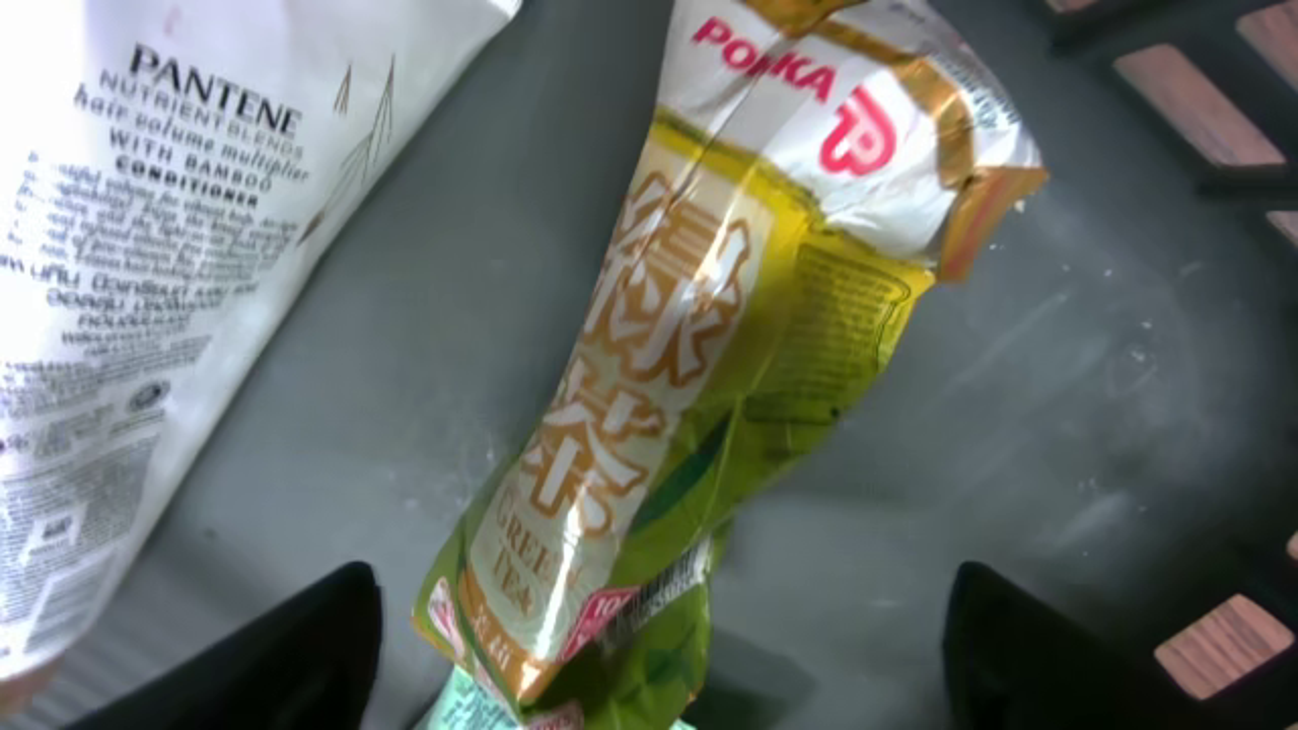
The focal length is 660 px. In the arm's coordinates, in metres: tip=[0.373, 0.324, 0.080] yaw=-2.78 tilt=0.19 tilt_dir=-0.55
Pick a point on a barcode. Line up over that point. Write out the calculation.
Barcode: at (74, 591)
Where the gripper would land: (646, 598)
Error right in the picture ≈ -0.129 m
Error up in the picture ≈ -0.030 m
Picture right, in the arm's axes = (cos(yaw), sin(yaw)) = (cos(-2.78), sin(-2.78)) = (-0.935, -0.354)
Picture up, in the arm's axes = (-sin(yaw), cos(yaw)) = (0.354, -0.935)
Move = error right * picture right + error up * picture up = -0.129 * (-0.935, -0.354) + (-0.030) * (0.354, -0.935) = (0.110, 0.074) m
New position = tip + move = (0.373, 0.324) + (0.110, 0.074) = (0.483, 0.398) m
Length of the move = sqrt(0.110^2 + 0.074^2) = 0.133 m
Already lined up (within 0.02 m)? 0.133 >= 0.02, so no
